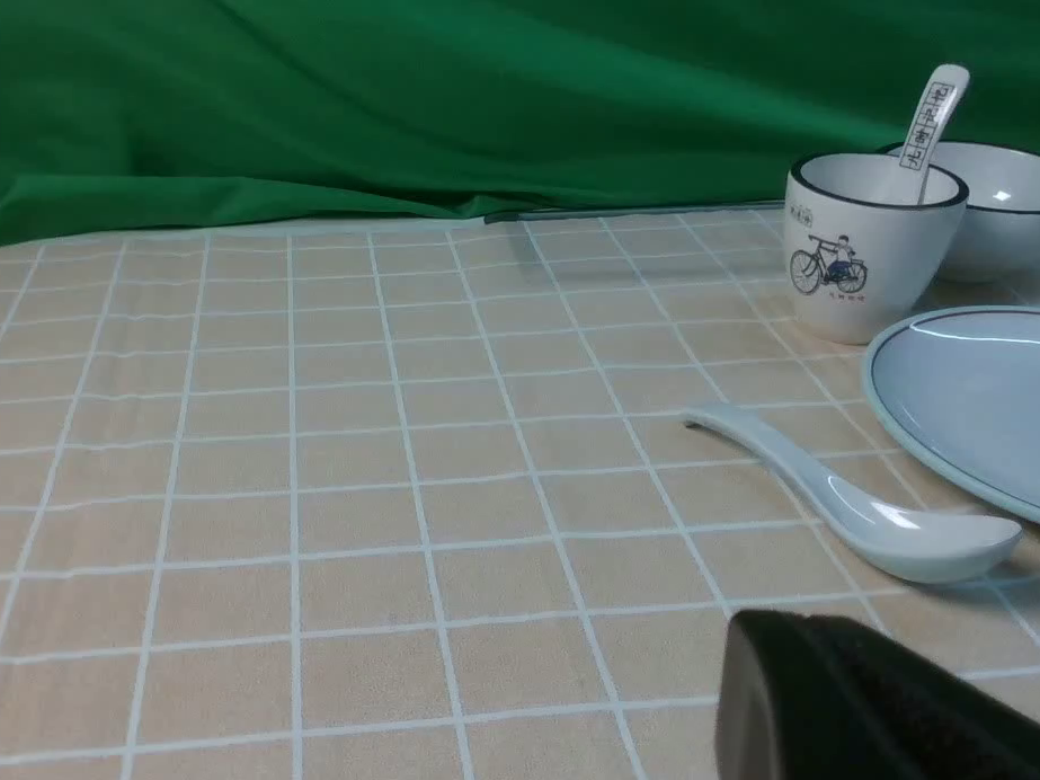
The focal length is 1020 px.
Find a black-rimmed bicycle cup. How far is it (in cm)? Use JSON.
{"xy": [865, 263], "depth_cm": 45.4}
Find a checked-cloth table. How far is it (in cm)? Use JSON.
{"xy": [144, 505], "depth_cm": 38.5}
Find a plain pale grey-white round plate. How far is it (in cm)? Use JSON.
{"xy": [1014, 415], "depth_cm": 42.8}
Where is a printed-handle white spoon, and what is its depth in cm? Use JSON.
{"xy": [933, 109], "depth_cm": 47.7}
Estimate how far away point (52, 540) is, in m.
0.367
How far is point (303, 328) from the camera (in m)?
0.506
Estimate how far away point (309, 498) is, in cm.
38.8
